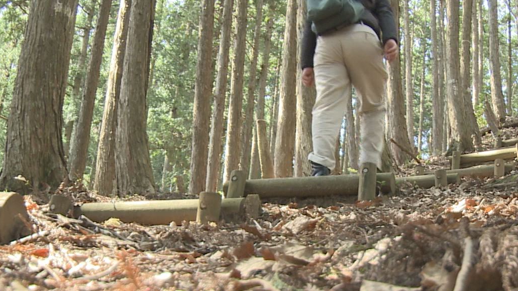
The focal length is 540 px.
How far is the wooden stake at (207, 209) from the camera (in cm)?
353.1
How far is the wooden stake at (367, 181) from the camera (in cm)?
423.4
